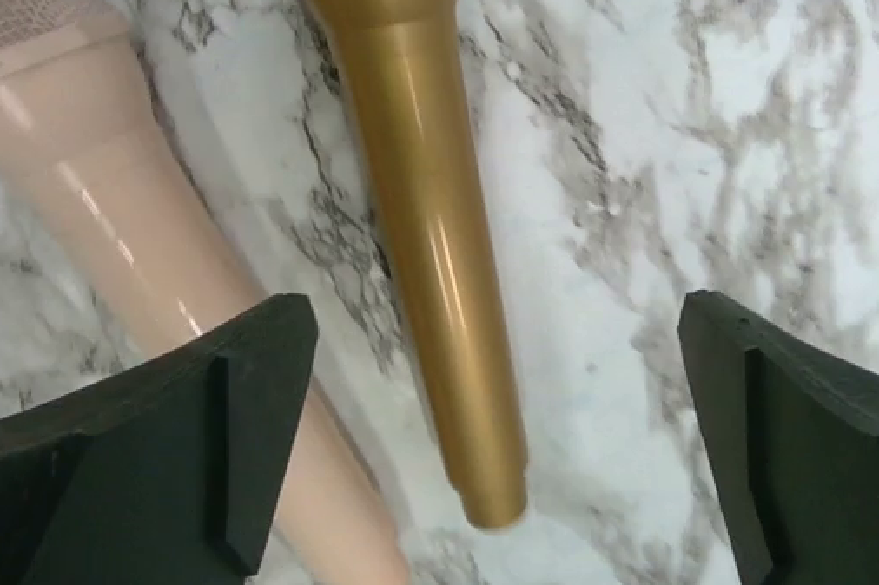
### Which side of the gold microphone at pixel (409, 146), right or left in the camera view, faces away from the pink microphone at pixel (118, 214)?
Right.

### Which half of the picture (left or right) would you mask so that the pink microphone at pixel (118, 214) disappears?
Left.

